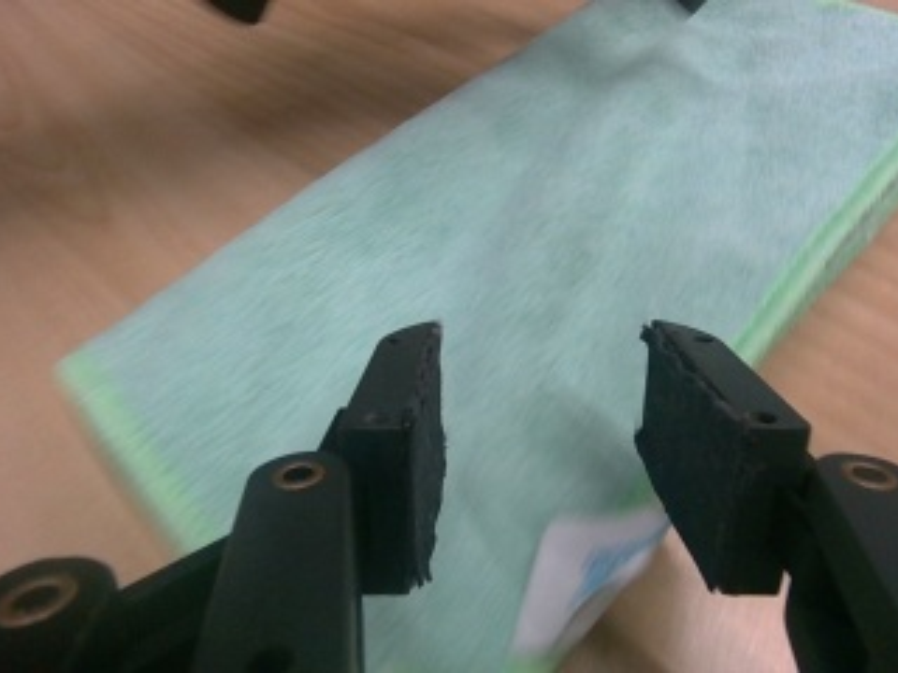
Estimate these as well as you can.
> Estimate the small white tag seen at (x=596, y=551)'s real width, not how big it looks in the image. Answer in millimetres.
16
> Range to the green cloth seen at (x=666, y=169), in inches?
7
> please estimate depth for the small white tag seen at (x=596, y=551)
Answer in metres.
0.12
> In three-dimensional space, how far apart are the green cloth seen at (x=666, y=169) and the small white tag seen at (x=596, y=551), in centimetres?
11
